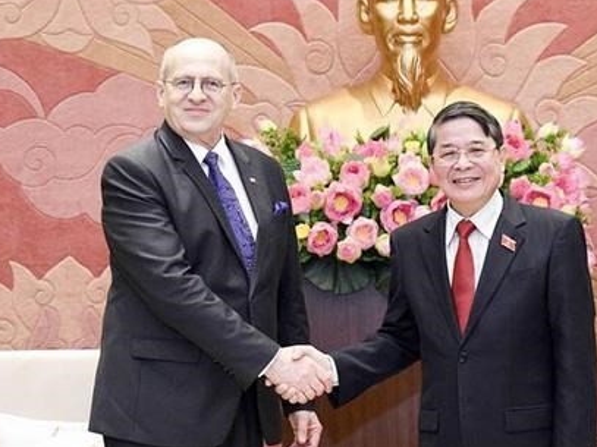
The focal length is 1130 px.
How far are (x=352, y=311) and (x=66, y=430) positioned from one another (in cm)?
82

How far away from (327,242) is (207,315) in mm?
721

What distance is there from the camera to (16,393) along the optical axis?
3131 mm

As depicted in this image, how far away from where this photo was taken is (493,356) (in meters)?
2.31

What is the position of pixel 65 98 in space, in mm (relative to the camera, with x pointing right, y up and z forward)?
(-868, 464, 4254)

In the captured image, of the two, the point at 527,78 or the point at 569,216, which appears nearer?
the point at 569,216

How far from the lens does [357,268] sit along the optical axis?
299cm

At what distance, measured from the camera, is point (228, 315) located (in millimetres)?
2285

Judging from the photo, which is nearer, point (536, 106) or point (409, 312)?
point (409, 312)

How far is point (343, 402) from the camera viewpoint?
8.61 feet

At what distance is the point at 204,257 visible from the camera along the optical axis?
7.75 feet

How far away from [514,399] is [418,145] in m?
0.94

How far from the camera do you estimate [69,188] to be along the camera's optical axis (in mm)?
4241

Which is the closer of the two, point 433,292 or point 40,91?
point 433,292

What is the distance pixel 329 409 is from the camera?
2.99 meters

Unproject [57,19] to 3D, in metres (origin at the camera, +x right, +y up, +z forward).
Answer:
(-0.89, 0.76, 4.25)

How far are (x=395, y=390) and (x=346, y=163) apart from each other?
0.62m

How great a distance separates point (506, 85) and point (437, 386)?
2094 millimetres

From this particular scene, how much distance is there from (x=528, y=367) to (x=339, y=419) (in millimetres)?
784

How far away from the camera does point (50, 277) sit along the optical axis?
4236 millimetres

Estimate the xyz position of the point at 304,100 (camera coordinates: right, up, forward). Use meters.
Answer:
(0.02, 0.46, 4.24)
